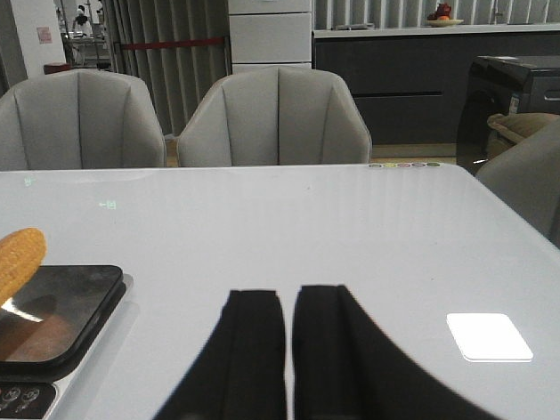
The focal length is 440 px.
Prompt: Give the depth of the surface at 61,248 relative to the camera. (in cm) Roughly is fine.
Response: 58 centimeters.

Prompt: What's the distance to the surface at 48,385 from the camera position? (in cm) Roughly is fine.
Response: 33 centimeters.

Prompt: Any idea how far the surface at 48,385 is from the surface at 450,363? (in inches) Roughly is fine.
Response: 12 inches.

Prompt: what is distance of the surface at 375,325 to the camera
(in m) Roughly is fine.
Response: 0.10 meters.

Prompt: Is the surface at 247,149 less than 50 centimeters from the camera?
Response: No.

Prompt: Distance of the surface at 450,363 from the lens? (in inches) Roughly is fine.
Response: 15 inches.

